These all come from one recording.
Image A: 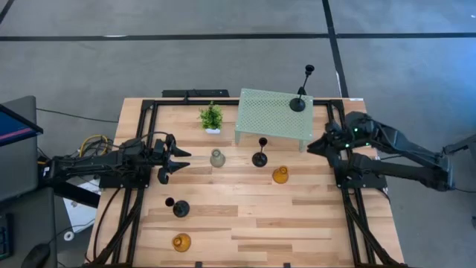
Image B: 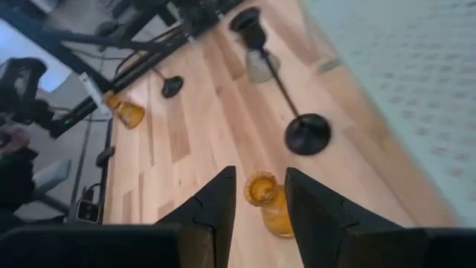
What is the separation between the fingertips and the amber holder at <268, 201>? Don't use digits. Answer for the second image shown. Six inches.
